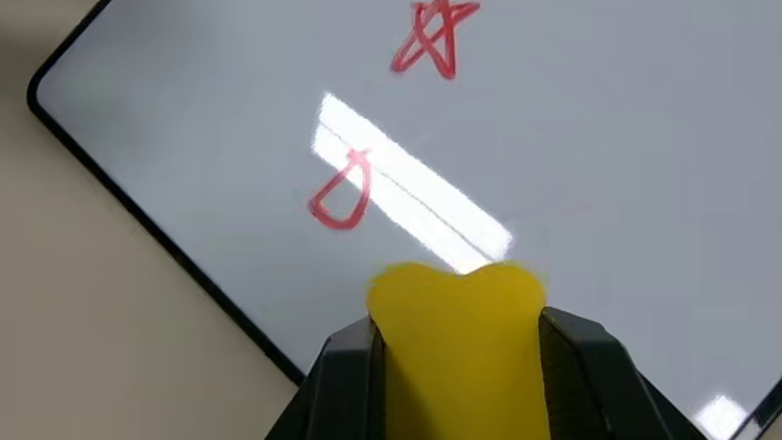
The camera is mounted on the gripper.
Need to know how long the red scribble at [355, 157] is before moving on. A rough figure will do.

approx. 21 mm

